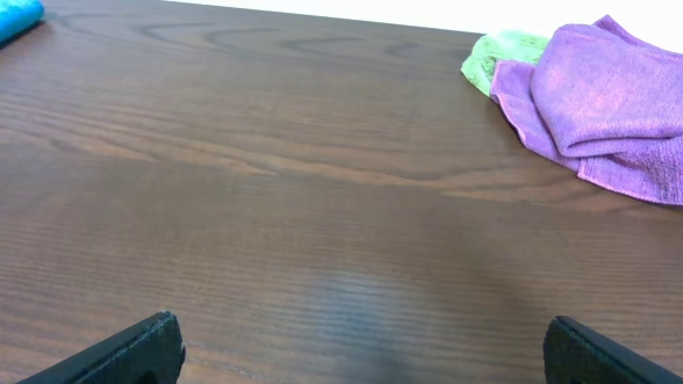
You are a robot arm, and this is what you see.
By how much, and which way, is the fluffy purple terry cloth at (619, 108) off to the side of the gripper? Reply in plain English. For the fluffy purple terry cloth: 24 cm to the right.
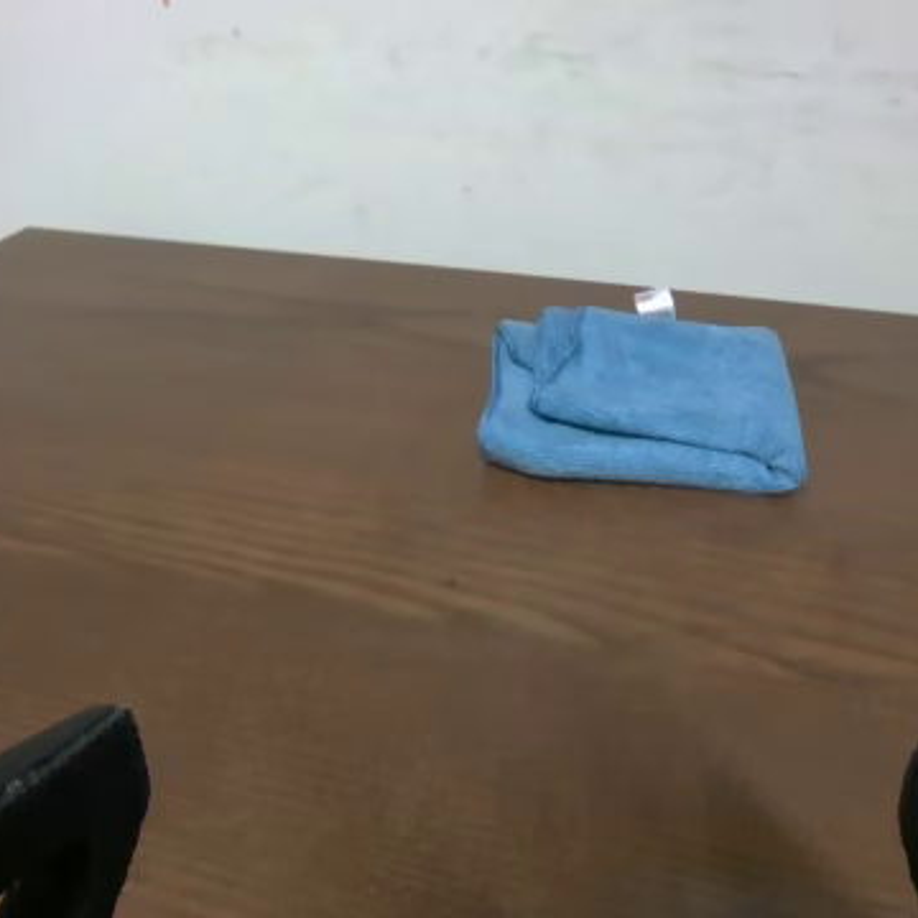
By how much, and which way, is the blue cloth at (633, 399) off to the side of the gripper? Tell me briefly. For the blue cloth: 6 cm to the right.
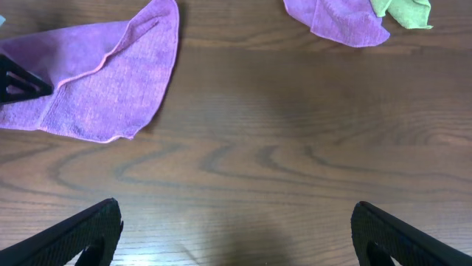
By how much, and which way, is the fluffy purple terry cloth at (105, 62) off to the side of the gripper? Reply in plain English. For the fluffy purple terry cloth at (105, 62): 22 cm to the left.
